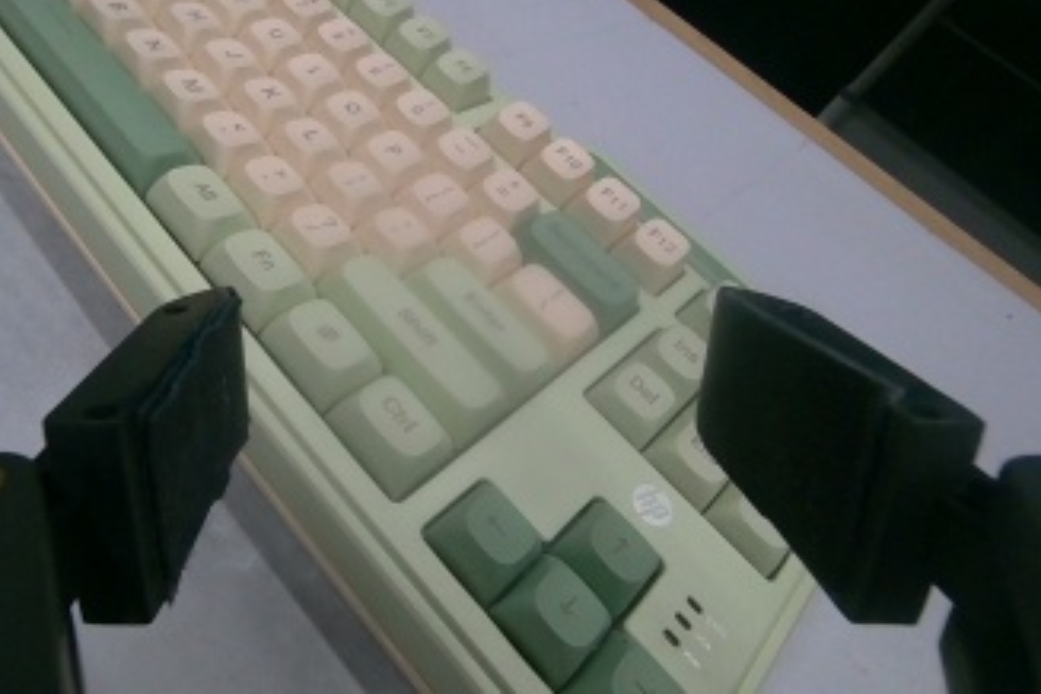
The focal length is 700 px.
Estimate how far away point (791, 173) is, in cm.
35.3
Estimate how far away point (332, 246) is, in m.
0.164
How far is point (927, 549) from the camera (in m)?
0.070
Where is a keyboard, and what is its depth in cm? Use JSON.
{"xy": [272, 144], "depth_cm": 18.6}
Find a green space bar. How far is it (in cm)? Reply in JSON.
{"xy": [125, 125], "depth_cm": 16.8}
